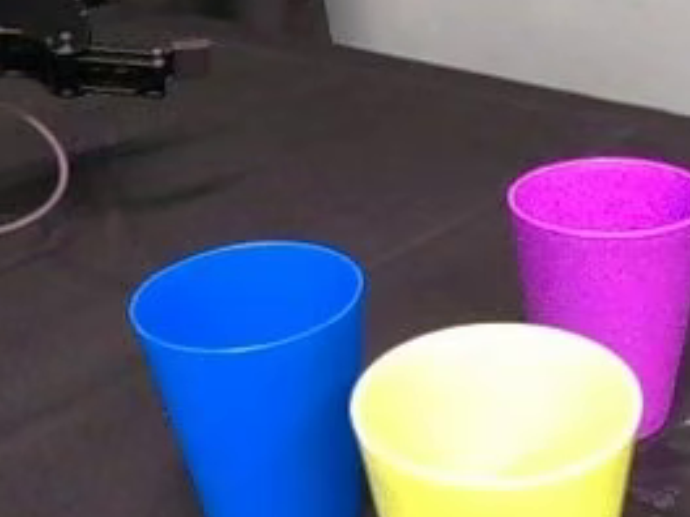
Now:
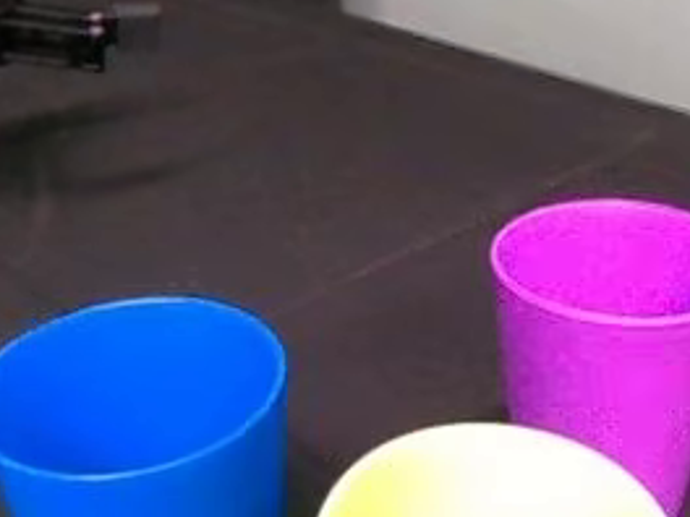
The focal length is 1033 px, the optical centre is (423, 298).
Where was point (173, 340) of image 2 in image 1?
[271, 274]
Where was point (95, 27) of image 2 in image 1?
[157, 60]
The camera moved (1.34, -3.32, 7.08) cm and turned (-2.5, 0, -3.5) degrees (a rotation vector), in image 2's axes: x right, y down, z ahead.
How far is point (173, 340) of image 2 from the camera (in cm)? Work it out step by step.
In image 1: (271, 274)
Lens distortion: small
Corrected for the turn = (271, 274) rotated by (2.5, 0, 3.5) degrees = (274, 220)
Disparity in y = 220 - 340 = -120 px
Pixels from centre = 220 - 298 = -78 px
Depth = (focal length * move down - pixels from centre * move ahead) / disparity = (1033 * (-3.32) - (-78) * 7.08) / (-120) = (-3429.56 - (-552.24)) / (-120) = -2877.32 / (-120) = 24.0 cm
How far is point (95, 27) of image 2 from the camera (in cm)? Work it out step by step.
In image 1: (157, 60)
Lens distortion: small
Corrected for the turn = (157, 60) rotated by (2.5, 0, 3.5) degrees = (171, -4)
Disparity in x = 171 - 95 = 76 px
Pixels from centre = 171 - 423 = -252 px
Depth = (focal length * move right - pixels from centre * move ahead) / disparity = (1033 * 1.34 - (-252) * 7.08) / 76 = (1384.22 - (-1784.16)) / 76 = 3168.38 / 76 = 41.7 cm
